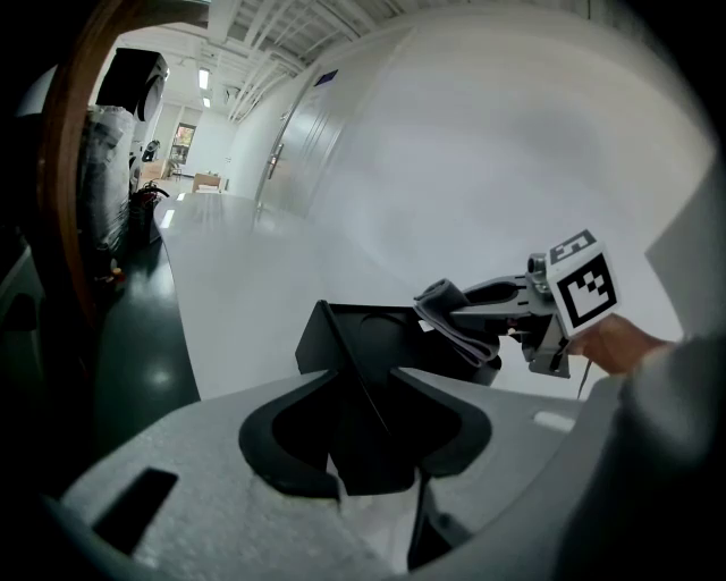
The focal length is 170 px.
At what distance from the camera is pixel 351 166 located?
2.201ft

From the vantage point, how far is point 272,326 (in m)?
0.20

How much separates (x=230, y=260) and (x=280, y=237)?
0.643 feet

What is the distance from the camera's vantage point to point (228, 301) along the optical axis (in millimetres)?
193

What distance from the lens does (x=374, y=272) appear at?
1.678 ft

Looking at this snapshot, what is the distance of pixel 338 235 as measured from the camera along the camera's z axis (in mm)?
697

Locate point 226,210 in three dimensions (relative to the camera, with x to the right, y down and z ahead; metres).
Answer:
(-0.438, -0.248, 0.427)

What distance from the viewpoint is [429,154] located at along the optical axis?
46.6cm

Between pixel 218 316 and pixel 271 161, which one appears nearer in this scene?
pixel 218 316

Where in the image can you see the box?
[340,340]

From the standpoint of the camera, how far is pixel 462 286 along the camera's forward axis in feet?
1.43

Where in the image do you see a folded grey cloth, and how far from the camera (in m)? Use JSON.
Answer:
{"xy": [438, 300], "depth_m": 0.212}

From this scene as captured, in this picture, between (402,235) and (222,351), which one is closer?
(222,351)

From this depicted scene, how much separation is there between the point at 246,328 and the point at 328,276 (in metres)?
0.22

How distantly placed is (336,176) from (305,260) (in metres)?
0.58

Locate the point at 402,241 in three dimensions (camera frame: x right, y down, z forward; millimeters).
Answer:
(123, -157, 547)

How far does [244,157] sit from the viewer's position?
2.11 meters

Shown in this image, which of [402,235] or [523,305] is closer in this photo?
[523,305]

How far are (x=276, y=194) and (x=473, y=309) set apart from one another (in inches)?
60.31
